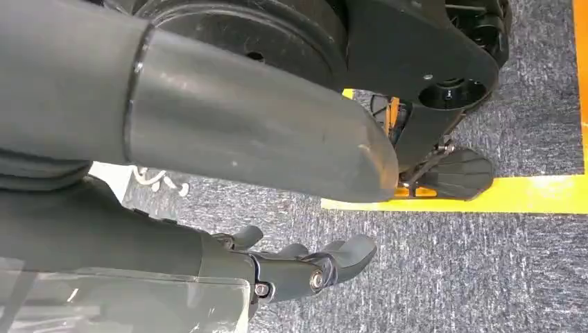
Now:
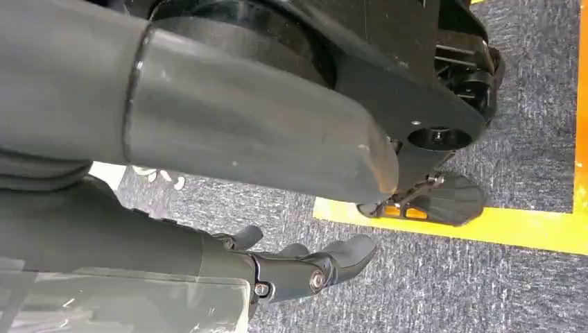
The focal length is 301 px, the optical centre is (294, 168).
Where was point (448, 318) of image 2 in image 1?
[468, 293]
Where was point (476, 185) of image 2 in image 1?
[483, 157]
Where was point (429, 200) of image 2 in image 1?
[437, 177]
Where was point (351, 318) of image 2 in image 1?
[370, 304]
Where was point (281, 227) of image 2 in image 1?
[290, 221]
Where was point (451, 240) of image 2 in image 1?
[464, 214]
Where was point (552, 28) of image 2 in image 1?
out of view
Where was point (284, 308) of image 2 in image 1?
[301, 302]
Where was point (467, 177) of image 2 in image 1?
[473, 150]
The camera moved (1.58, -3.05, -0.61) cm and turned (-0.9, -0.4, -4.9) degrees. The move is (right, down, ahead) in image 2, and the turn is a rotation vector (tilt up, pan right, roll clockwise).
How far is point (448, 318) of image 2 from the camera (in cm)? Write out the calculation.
Match in image 1: (468, 293)
Lens distortion: small
Without the rotation = (468, 293) rotated by (0.9, 0.4, 4.9) degrees = (459, 302)
Parallax in y = 302 − 318 = -16 px
Pixels from centre = 302 − 168 = 134 px
Depth = (focal length × move down − pixels from centre × move ahead) ÷ parallax = (301 × (-3.05) − 134 × (-0.61)) ÷ (-16) = (-918.05 − (-81.74)) ÷ (-16) = -836.31 ÷ (-16) = 52.3 cm
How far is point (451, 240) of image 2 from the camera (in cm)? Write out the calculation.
Match in image 1: (464, 214)
Lens distortion: small
Without the rotation = (464, 214) rotated by (0.9, 0.4, 4.9) degrees = (462, 224)
Parallax in y = 224 − 240 = -16 px
Pixels from centre = 224 − 168 = 56 px
Depth = (focal length × move down − pixels from centre × move ahead) ÷ parallax = (301 × (-3.05) − 56 × (-0.61)) ÷ (-16) = (-918.05 − (-34.16)) ÷ (-16) = -883.89 ÷ (-16) = 55.2 cm
